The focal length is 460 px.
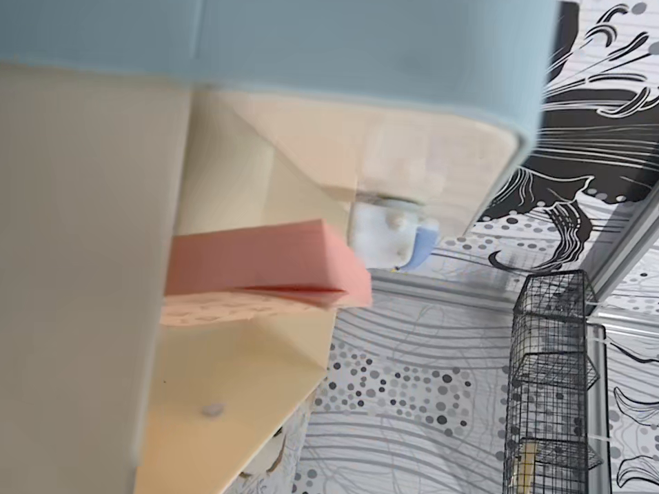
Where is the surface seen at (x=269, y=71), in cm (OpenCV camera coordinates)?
(-0.9, -2.6, 7.7)

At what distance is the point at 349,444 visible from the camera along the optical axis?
75.5cm

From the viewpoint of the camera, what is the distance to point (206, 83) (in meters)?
0.081

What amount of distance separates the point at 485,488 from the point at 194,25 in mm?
781

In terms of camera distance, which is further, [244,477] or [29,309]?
[244,477]

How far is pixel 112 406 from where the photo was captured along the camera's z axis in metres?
0.083

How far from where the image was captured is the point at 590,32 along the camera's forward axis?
0.444 m

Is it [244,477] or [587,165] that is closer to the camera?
[244,477]

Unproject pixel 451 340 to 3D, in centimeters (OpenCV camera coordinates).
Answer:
(22.2, 16.1, 82.4)

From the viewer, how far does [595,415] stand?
68.1cm

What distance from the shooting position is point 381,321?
0.857 m

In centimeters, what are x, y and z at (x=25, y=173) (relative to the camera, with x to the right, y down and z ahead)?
(-5.5, -1.2, 8.8)

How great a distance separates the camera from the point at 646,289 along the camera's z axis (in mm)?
711

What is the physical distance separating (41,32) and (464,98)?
0.074 meters

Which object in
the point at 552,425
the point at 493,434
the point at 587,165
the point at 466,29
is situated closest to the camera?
the point at 466,29

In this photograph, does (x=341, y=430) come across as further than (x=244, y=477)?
Yes

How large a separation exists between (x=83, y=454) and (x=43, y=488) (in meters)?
0.011

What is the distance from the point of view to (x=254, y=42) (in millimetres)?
78

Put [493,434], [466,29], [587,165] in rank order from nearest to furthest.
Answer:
[466,29], [587,165], [493,434]

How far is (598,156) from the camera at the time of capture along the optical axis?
0.551 metres

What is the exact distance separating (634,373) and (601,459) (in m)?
0.184

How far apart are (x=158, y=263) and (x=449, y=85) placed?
0.055m
